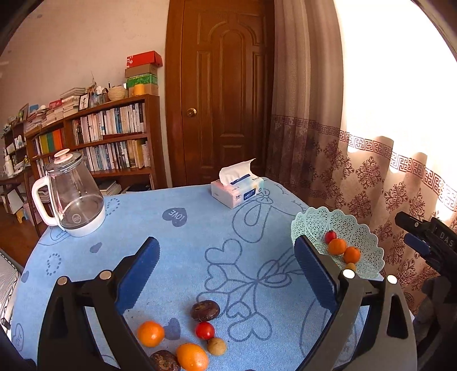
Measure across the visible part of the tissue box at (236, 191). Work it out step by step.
Actual span ≈ 14.7 cm
Edge pixels: (212, 196), (262, 187)
Span in the image = √((262 - 212)² + (196 - 187)²) = 51 px
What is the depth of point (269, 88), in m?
1.176
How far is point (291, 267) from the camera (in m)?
0.287
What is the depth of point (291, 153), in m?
0.980
